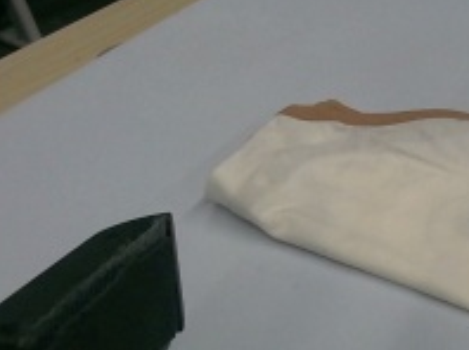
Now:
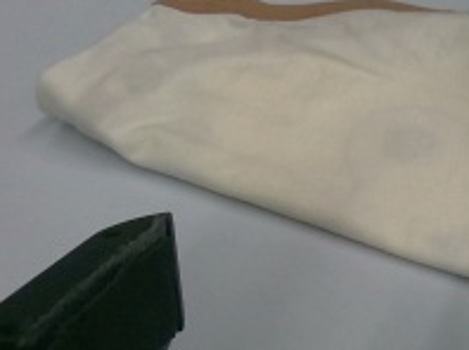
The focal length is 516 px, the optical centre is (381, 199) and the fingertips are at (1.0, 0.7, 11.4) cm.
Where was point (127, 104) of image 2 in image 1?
[269, 192]
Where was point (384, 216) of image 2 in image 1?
[461, 281]
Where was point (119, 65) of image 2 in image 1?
[262, 162]
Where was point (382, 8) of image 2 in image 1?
[448, 117]
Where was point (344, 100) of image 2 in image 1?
[424, 191]
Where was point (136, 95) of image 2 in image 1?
[274, 186]
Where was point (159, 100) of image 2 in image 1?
[289, 189]
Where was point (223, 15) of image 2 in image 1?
[328, 122]
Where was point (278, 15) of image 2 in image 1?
[369, 122]
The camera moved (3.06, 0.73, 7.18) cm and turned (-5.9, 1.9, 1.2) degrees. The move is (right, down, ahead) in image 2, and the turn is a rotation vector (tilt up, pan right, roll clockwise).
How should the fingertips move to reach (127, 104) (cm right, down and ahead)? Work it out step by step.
In image 1: (269, 192)
Lens distortion: small
Without the rotation = (269, 192) rotated by (5.9, -1.9, -1.2) degrees = (249, 141)
Disparity in x = 249 - 127 = 122 px
Pixels from centre = 249 - 381 = -132 px
Depth = (focal length · move right - pixels from centre · move ahead) / disparity = (516 · 3.06 - (-132) · 7.18) / 122 = (1578.96 - (-947.76)) / 122 = 2526.72 / 122 = 20.7 cm
Right of the camera = (x - centre x) · depth / focal length = (127 - 381) · 20.7 / 516 = -10.2 cm
Down from the camera = (y - centre y) · depth / focal length = (104 - 199) · 20.7 / 516 = -3.8 cm
From the fingertips = (right, down, depth) - fingertips = (-10.2, -3.8, 20.7) - (1.0, 0.7, 11.4) = (-11.2, -4.5, 9.3) cm
If I closed now, would that point be between the fingertips? no
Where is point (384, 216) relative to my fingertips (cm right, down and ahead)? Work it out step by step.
In image 1: (461, 281)
Lens distortion: small
Without the rotation = (461, 281) rotated by (5.9, -1.9, -1.2) degrees = (444, 225)
Disparity in x = 444 - 384 = 60 px
Pixels from centre = 444 - 381 = 63 px
Depth = (focal length · move right - pixels from centre · move ahead) / disparity = (516 · 3.06 - 63 · 7.18) / 60 = (1578.96 - 452.34) / 60 = 1126.62 / 60 = 18.8 cm
Right of the camera = (x - centre x) · depth / focal length = (384 - 381) · 18.8 / 516 = 0.1 cm
Down from the camera = (y - centre y) · depth / focal length = (216 - 199) · 18.8 / 516 = 0.6 cm
From the fingertips = (right, down, depth) - fingertips = (0.1, 0.6, 18.8) - (1.0, 0.7, 11.4) = (-0.9, -0.1, 7.4) cm
If I closed now, would that point be between the fingertips? no
